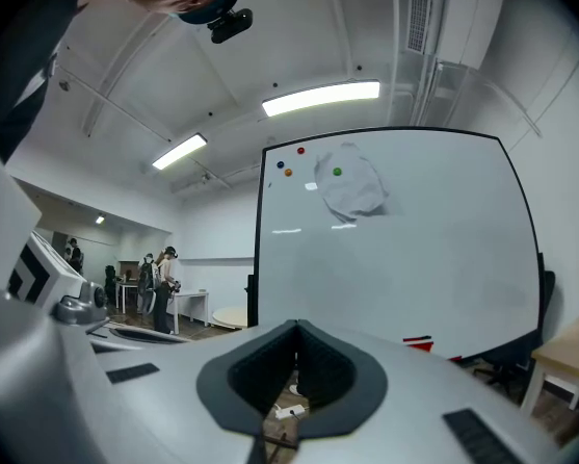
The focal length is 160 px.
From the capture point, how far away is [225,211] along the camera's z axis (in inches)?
135.30

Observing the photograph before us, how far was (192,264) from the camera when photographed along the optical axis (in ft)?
11.41

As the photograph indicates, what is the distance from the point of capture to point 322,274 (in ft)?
1.62

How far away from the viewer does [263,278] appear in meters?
0.56

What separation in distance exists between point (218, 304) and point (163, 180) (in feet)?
11.26

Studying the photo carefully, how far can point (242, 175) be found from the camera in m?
3.24

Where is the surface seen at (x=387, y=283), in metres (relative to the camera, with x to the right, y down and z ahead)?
(0.300, 0.155, 0.416)

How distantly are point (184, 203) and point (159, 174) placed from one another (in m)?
1.09

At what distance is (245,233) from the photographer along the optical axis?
10.217ft

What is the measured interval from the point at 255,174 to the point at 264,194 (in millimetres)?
2833

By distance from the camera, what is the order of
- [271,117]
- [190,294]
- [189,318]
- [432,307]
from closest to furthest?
[432,307] < [271,117] < [190,294] < [189,318]

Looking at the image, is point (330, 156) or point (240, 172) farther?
point (240, 172)

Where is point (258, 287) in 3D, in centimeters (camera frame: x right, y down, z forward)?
(-11.8, 20.7, 56.0)

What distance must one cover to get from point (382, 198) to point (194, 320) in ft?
14.21

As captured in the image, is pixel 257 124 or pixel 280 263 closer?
pixel 280 263

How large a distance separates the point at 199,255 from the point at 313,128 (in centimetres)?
349.7

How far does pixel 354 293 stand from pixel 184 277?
431.1 cm

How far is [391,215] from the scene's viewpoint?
1.525 ft

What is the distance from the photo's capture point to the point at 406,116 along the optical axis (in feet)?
5.30

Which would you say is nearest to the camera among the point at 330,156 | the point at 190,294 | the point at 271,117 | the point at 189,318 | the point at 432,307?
the point at 432,307

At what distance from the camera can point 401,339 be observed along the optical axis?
1.137 ft

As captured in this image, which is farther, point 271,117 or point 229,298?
point 229,298

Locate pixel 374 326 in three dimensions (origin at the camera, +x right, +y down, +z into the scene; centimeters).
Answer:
(26.0, 28.5, 39.2)
